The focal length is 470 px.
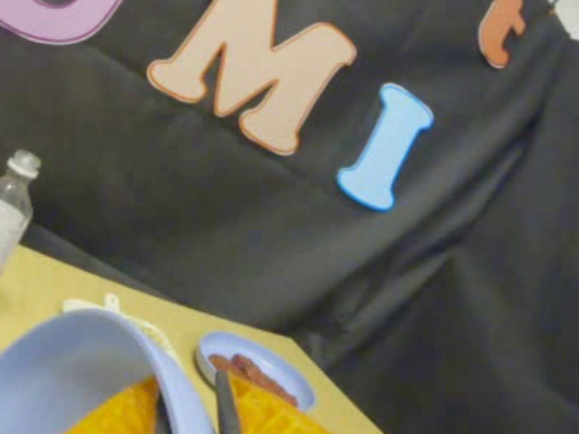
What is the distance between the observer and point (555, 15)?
1339 millimetres

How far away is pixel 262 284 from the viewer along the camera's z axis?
3.227ft

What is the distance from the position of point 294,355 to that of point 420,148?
2.120 ft

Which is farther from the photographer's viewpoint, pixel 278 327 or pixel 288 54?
pixel 278 327

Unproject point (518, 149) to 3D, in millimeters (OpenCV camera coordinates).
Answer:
(717, -221, 1329)

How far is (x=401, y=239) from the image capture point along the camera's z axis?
3.771ft

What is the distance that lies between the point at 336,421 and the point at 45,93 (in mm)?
767

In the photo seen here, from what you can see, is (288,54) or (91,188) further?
(288,54)

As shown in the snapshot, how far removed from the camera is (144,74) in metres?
0.762

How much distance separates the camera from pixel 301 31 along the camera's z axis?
889 millimetres

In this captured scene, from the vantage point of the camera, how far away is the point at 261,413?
4.62 inches

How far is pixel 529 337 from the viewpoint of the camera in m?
1.047

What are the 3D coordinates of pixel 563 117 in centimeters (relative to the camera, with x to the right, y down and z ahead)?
(90.1, -33.8, 131.0)

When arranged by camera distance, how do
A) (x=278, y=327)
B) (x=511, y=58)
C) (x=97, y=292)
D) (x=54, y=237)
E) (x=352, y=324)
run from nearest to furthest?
(x=97, y=292) < (x=54, y=237) < (x=278, y=327) < (x=352, y=324) < (x=511, y=58)

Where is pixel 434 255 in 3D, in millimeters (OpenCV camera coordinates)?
(399, 121, 1247)

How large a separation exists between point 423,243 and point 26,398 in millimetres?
1100

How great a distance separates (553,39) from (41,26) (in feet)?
5.131

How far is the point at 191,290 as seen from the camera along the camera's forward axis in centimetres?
92.6

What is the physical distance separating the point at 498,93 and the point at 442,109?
0.911 ft

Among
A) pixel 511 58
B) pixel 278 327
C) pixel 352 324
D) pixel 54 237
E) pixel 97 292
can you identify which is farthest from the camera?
pixel 511 58

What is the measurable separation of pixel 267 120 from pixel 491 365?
86.4 cm

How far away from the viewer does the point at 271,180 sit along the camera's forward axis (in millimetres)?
948
